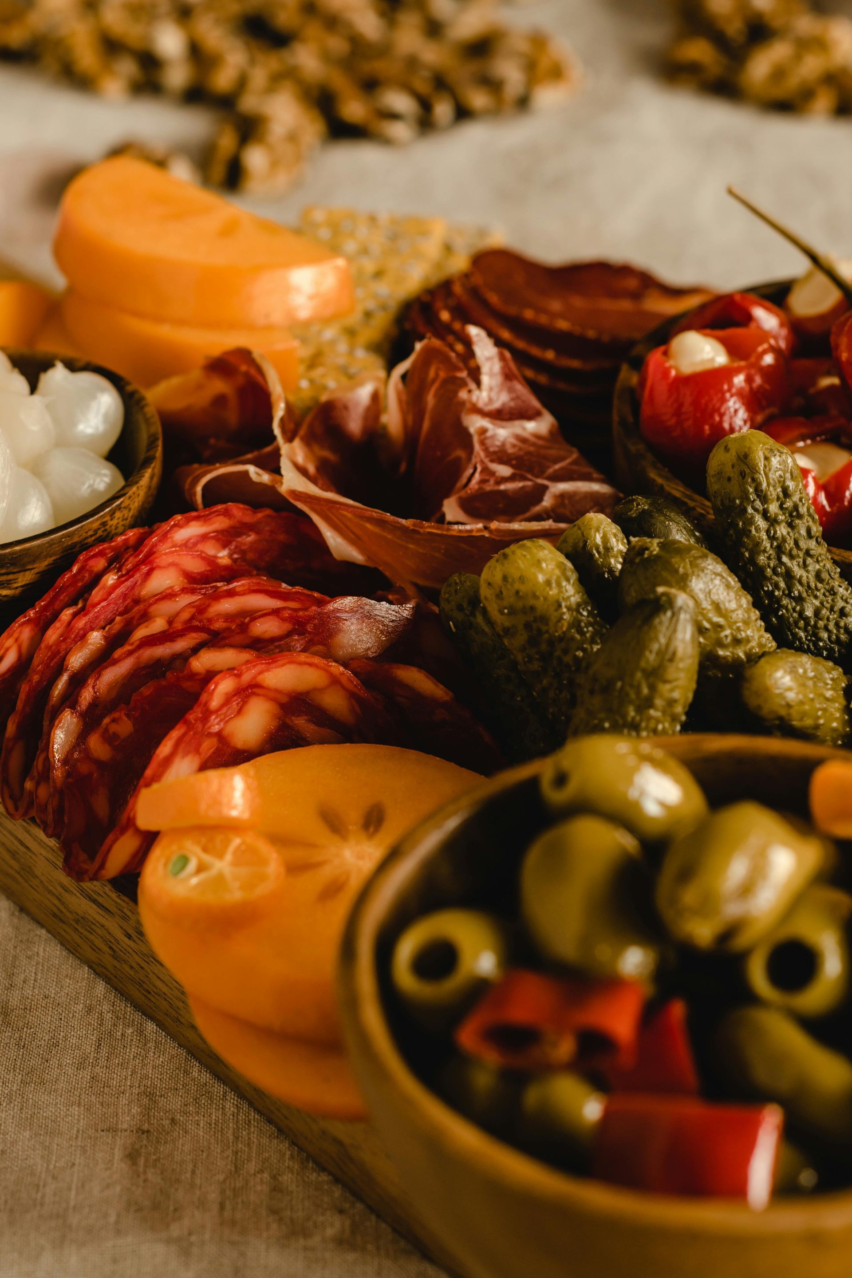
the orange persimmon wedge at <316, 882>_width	2 inches
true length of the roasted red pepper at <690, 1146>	1 inch
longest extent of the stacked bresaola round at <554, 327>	3 inches
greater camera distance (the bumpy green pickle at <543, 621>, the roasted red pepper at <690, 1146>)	The bumpy green pickle
